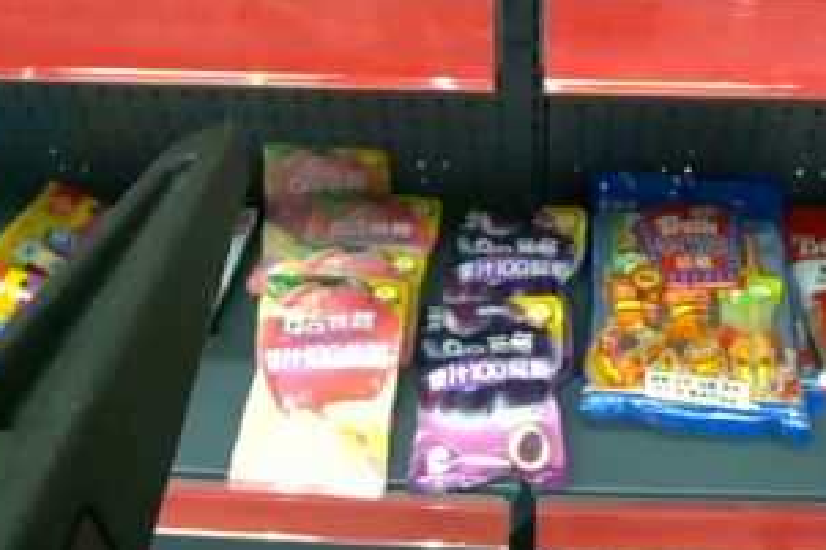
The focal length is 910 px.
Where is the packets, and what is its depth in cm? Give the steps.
Position in the image: (696, 307)
Endpoints: (591, 299), (793, 309)
Span in pixels = sqrt((793 - 591)**2 + (309 - 299)**2) = 202 px
Real span ~ 15.1 cm
Depth = focal length * real span / span in pixels = 910 * 15.1 / 202 = 68.0 cm
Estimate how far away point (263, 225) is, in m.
0.770
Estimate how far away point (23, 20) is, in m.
0.337
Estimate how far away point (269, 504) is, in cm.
60.7
